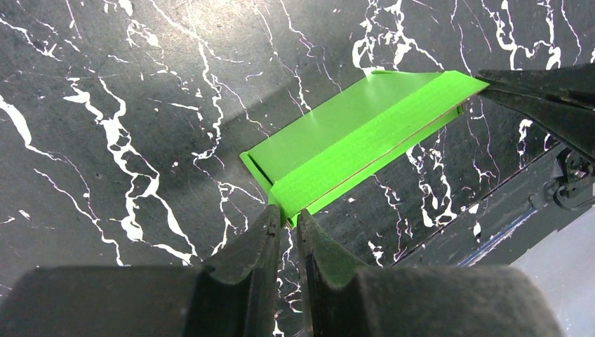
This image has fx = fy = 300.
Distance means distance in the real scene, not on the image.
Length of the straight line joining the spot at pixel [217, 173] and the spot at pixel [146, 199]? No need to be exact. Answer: 0.05 metres
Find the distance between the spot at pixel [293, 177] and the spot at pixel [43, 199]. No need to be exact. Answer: 0.17 metres
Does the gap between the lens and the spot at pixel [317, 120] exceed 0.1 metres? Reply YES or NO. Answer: YES
